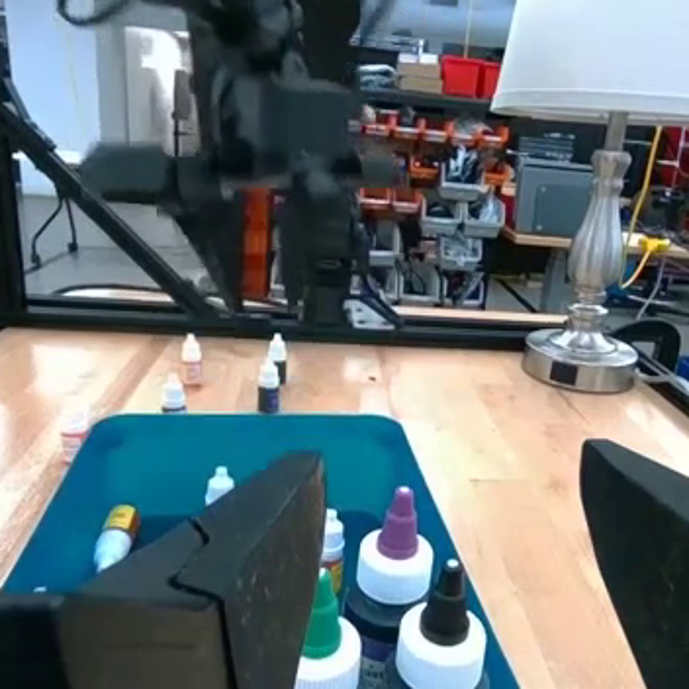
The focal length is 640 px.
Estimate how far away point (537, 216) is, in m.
2.227
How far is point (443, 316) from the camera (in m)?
0.842
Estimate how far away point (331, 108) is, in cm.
33.4
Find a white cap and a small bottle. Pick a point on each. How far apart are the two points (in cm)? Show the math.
White cap: at (441, 668), depth ≈ 18.9 cm
Small bottle: at (114, 541), depth ≈ 34.9 cm
Difference in the image plane ≈ 16.8 cm
Depth difference = 34.9 - 18.9 = 16.0 cm
Straight-line distance = √(difference in the image plane² + depth difference²) = √(16.8² + 16.0²) = 23.2 cm
